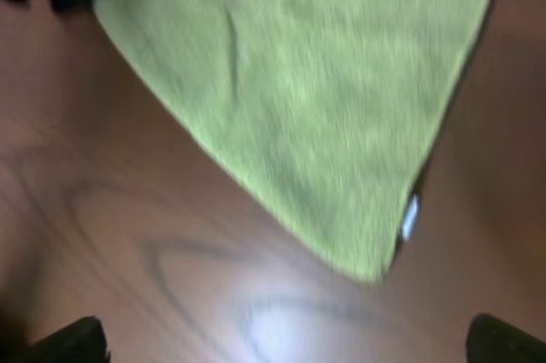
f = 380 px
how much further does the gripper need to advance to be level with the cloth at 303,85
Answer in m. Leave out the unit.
0.189

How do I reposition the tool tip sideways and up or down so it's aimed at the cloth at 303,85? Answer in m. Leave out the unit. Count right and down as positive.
(+0.014, -0.041)

